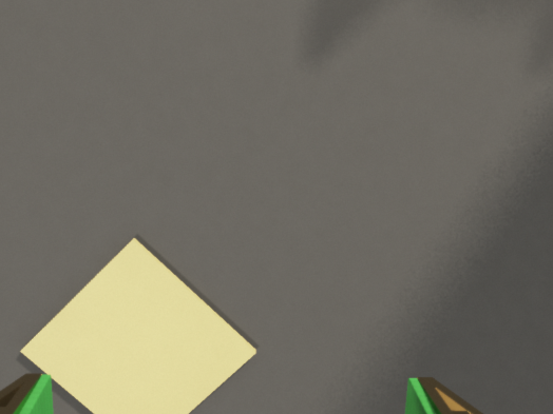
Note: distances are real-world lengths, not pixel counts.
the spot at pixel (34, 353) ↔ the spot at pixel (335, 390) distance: 10.8 cm.
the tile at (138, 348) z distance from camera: 21.4 cm.
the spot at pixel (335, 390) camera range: 22.4 cm.
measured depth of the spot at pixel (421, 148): 20.2 cm.
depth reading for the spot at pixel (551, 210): 20.9 cm.
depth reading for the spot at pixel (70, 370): 21.5 cm.
